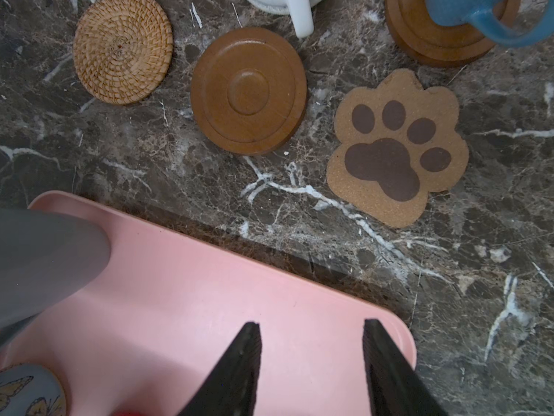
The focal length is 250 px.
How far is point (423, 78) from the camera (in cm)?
21.9
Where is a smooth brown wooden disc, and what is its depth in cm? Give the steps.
Pixel: (247, 85)
Opposite edges: (248, 27), (248, 154)
Apparent span = 154 - 27 = 127 px
Actual span ≈ 10.9 cm
Depth = focal length · actual span / apparent span = 250 · 10.9 / 127 = 21.5 cm
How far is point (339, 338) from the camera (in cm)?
21.5
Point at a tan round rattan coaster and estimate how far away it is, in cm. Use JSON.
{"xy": [122, 45], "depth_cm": 24.5}
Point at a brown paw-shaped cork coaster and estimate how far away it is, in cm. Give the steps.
Pixel: (402, 154)
Opposite edges: (362, 210), (429, 88)
Apparent span = √((429 - 362)² + (210 - 88)²) = 139 px
Actual span ≈ 11.3 cm
Depth = focal length · actual span / apparent span = 250 · 11.3 / 139 = 20.3 cm
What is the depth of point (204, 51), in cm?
22.9
